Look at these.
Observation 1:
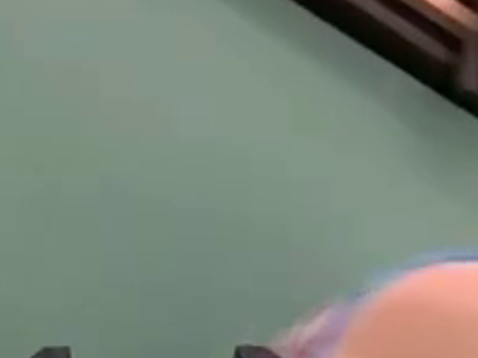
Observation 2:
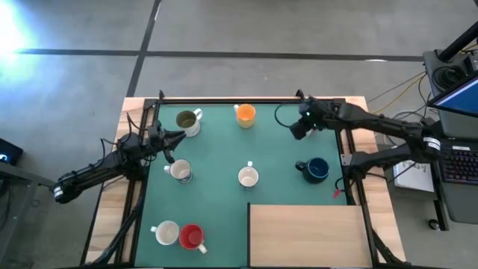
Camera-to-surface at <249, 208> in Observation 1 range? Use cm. 29.9
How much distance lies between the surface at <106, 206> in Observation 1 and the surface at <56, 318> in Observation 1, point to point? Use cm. 4.6
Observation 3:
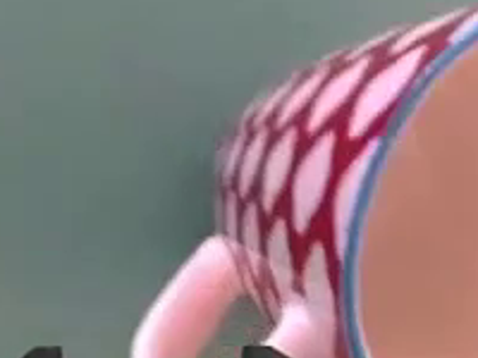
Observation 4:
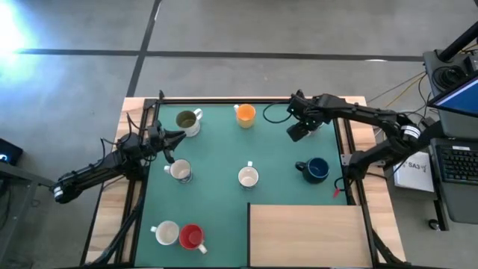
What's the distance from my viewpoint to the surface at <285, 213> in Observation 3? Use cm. 14.9
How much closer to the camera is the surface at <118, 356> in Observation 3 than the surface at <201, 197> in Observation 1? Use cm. 7.6
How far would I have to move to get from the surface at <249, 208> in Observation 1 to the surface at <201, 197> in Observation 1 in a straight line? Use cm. 1.9
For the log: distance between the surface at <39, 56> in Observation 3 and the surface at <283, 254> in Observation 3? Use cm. 9.7
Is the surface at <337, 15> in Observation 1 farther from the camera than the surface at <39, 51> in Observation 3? yep
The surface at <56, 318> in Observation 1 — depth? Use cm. 26.5
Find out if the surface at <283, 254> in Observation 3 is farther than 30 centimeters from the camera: nope
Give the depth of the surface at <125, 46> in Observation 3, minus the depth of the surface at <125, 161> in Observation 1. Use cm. -7.7
